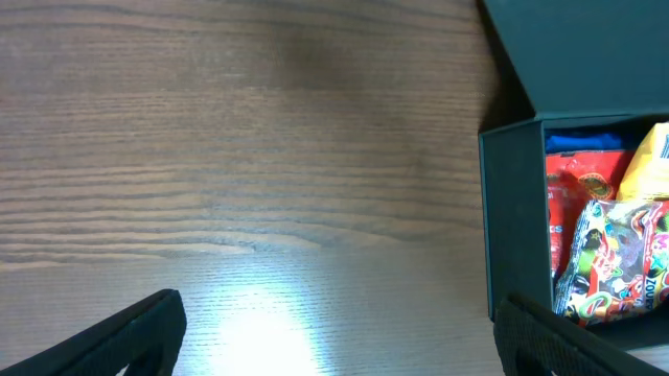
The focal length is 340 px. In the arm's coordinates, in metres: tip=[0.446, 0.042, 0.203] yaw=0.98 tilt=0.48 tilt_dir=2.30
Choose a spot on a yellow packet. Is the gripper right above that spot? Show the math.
Yellow packet: pixel (644, 186)
Spot straight below the gripper: (306, 228)
Offset right in the picture ≈ 0.268 m
Offset up in the picture ≈ 0.039 m
Picture right, in the arm's axes = (cos(yaw), sin(yaw)) = (cos(0.98), sin(0.98)) = (0.557, 0.830)
Picture up, in the arm's axes = (-sin(yaw), cos(yaw)) = (-0.830, 0.557)
Move = offset right * picture right + offset up * picture up = 0.268 * (0.557, 0.830) + 0.039 * (-0.830, 0.557) = (0.117, 0.244) m
Goal = tip + move = (0.446, 0.042) + (0.117, 0.244) = (0.563, 0.286) m
Length of the move = sqrt(0.117^2 + 0.244^2) = 0.271 m
Lined up (within 0.02 m)? 0.271 >= 0.02, so no
